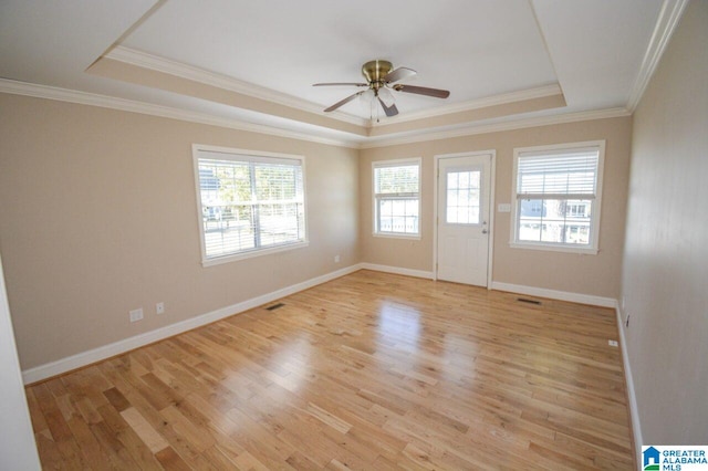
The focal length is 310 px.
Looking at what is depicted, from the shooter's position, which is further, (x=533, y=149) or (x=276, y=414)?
(x=533, y=149)

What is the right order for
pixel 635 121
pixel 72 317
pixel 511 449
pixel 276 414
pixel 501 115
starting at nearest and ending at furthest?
pixel 511 449 → pixel 276 414 → pixel 72 317 → pixel 635 121 → pixel 501 115

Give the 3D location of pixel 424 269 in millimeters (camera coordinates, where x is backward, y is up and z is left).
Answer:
(-5598, -610, -1270)

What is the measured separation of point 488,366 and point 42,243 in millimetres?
4043

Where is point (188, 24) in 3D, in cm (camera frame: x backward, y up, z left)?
(-219, 149, 117)

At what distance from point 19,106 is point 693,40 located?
14.3 ft

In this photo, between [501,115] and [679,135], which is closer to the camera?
[679,135]

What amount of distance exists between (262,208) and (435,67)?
2812 millimetres

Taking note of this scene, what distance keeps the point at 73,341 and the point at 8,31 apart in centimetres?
248

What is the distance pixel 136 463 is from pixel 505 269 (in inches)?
186

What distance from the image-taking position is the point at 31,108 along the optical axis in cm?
256

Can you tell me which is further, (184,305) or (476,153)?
(476,153)

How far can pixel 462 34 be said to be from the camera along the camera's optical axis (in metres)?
2.42

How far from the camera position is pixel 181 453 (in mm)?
1925

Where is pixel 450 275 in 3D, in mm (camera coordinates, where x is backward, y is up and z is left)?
(-5316, -693, -1662)

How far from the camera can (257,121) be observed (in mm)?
3969

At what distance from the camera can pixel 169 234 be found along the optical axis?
345 cm

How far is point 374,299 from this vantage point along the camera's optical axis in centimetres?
460

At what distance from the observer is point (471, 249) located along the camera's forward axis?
16.5ft

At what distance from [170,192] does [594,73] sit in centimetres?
427

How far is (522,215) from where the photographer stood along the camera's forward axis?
4.55m

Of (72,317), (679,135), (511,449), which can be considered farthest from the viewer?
(72,317)

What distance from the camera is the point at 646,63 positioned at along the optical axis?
2.35m
